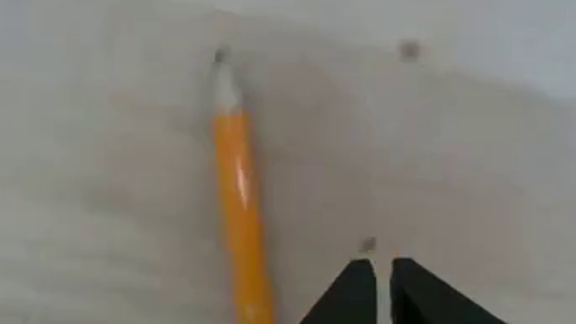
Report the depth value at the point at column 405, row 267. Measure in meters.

about 0.100 meters

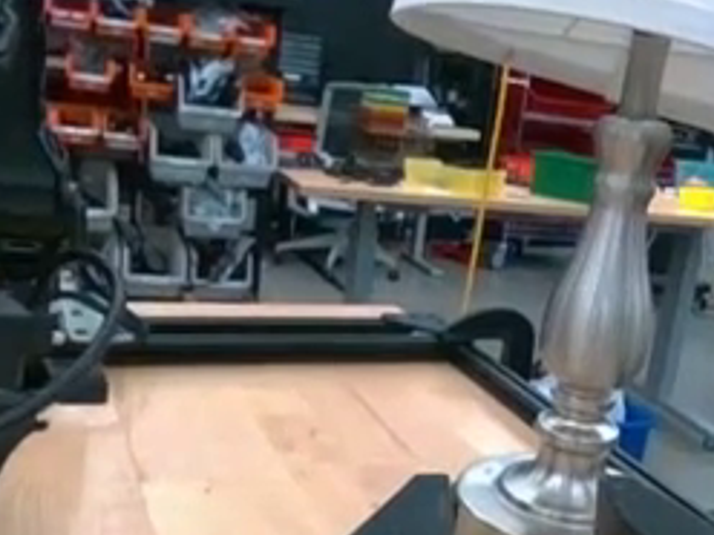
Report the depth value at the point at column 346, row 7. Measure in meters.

about 5.052 meters

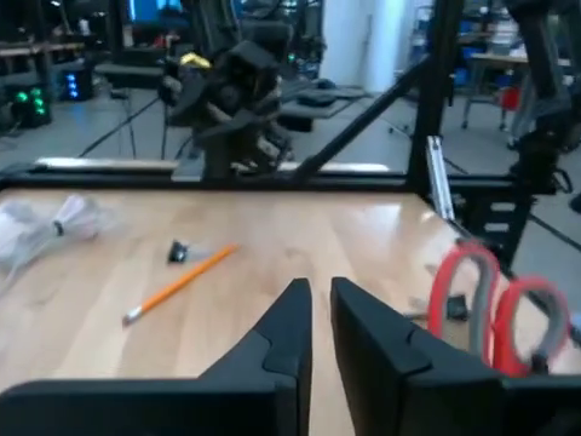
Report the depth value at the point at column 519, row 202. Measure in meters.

about 0.748 meters

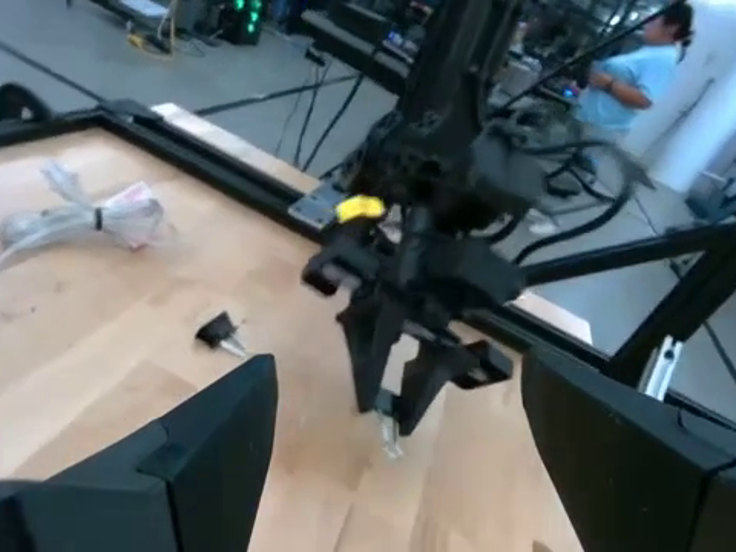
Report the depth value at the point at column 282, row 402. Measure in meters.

about 0.393 meters

